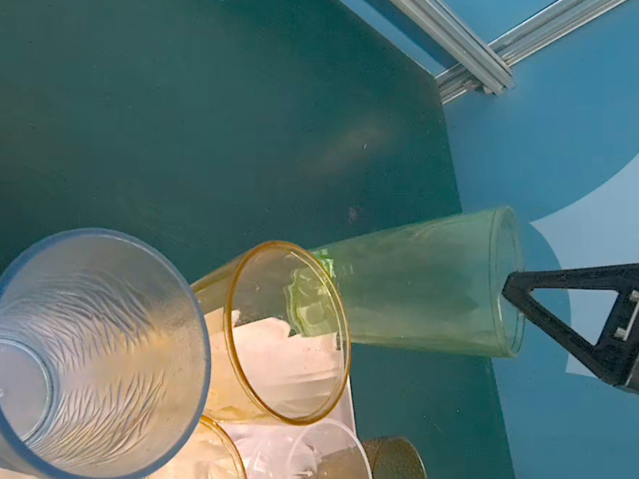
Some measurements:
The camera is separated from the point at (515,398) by 74.5 cm.
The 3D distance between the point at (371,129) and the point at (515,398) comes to 43.0 cm.
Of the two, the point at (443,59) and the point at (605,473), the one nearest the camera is the point at (605,473).
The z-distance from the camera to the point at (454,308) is 30.9 cm.
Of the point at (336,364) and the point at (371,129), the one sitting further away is the point at (371,129).
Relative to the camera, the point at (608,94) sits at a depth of 73.3 cm.
